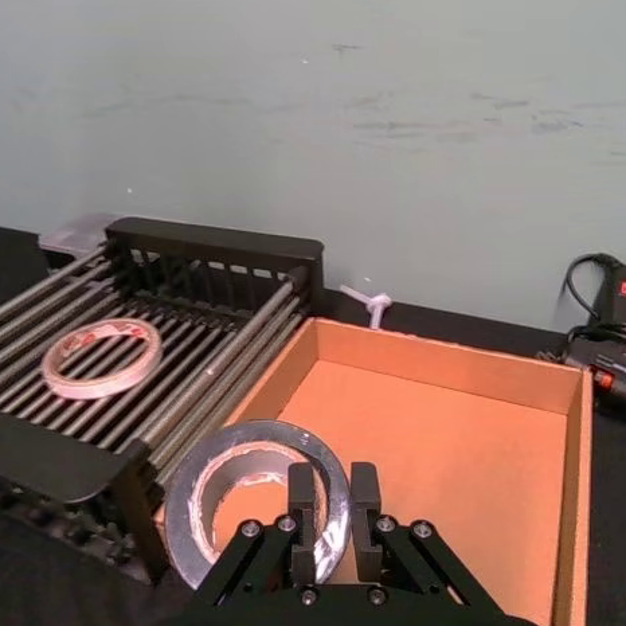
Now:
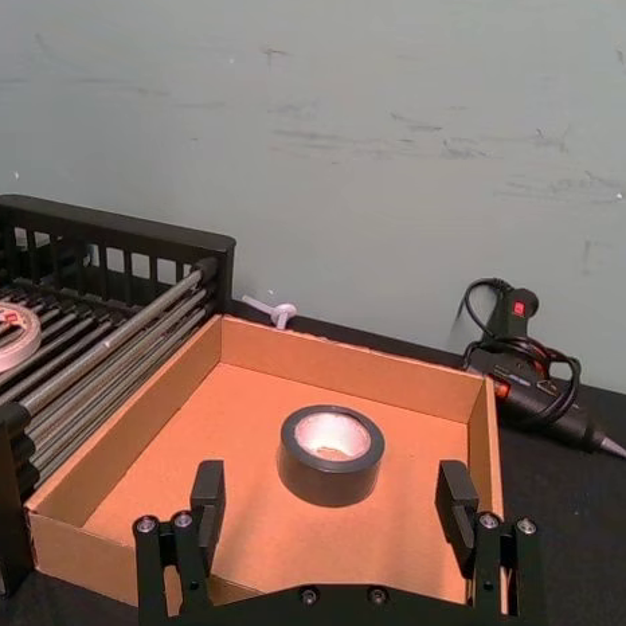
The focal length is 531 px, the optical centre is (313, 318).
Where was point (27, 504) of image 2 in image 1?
[156, 518]
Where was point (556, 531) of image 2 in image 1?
out of view
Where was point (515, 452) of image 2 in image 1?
[622, 445]
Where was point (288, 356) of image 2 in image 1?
[381, 353]
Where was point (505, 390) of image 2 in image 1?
[609, 380]
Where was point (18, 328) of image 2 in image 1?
[143, 341]
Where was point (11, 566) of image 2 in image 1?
[152, 563]
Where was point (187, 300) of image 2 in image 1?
[282, 309]
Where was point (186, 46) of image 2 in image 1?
[260, 53]
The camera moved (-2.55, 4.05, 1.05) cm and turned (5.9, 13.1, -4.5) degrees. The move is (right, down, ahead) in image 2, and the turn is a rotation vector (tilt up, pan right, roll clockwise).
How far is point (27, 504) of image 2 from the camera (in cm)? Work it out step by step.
Same point in image 1: (156, 518)
Lens distortion: small
Corrected for the turn = (156, 518) rotated by (-5.9, -13.1, 4.5) degrees = (-21, 589)
Parallax in y = 589 - 504 = 85 px
Pixels from centre = 589 - 318 = 271 px
Depth = (focal length * move down - pixels from centre * move ahead) / parallax = (531 * 4.05 - 271 * 1.05) / 85 = (2150.55 - 284.55) / 85 = 1866 / 85 = 22.0 cm
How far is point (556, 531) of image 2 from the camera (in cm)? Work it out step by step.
Same point in image 1: out of view, so can't triangulate
Depth by eye ~ 29.1 cm
